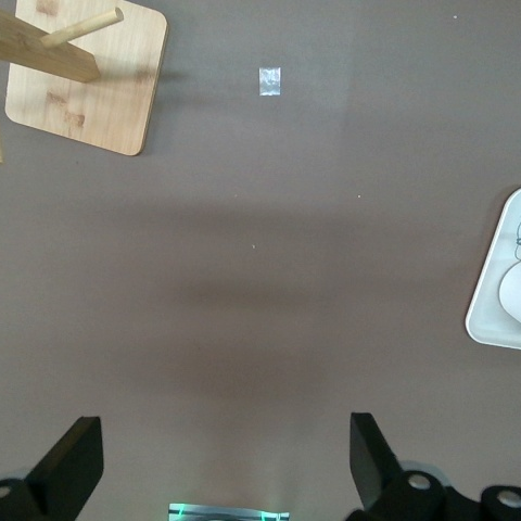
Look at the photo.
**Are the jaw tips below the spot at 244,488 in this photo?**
No.

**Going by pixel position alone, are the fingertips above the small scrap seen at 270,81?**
No.

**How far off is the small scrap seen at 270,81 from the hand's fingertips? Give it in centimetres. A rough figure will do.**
42 cm, roughly.

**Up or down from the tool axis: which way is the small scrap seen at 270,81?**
Move the gripper up.

